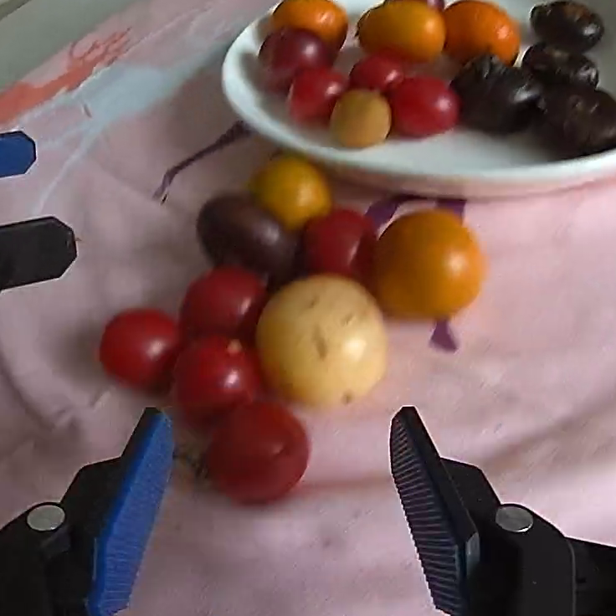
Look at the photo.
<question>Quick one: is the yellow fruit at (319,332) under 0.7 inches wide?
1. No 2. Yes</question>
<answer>1</answer>
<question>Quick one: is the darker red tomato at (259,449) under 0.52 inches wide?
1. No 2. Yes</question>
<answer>1</answer>
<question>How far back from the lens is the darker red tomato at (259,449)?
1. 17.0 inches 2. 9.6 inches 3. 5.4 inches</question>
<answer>3</answer>
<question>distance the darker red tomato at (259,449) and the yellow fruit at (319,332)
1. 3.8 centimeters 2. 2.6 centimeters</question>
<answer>1</answer>
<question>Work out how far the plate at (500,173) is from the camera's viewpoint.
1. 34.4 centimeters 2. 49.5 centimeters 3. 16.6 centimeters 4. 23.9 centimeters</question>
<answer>3</answer>
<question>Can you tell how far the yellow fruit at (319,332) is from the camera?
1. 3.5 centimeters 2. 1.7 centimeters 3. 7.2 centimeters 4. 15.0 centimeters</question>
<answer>4</answer>
